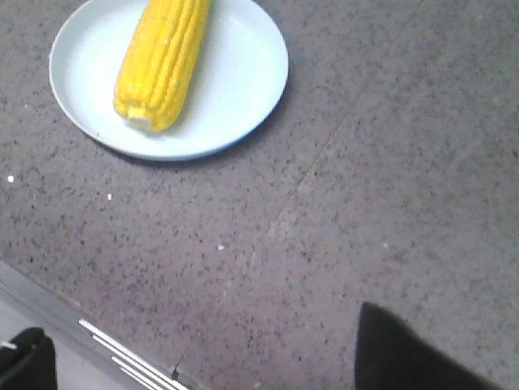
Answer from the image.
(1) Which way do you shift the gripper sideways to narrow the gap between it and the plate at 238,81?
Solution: Right.
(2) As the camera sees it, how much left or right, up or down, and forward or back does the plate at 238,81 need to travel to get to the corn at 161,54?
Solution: 5.8 centimeters left, then 0.4 centimeters up, then 4.8 centimeters back.
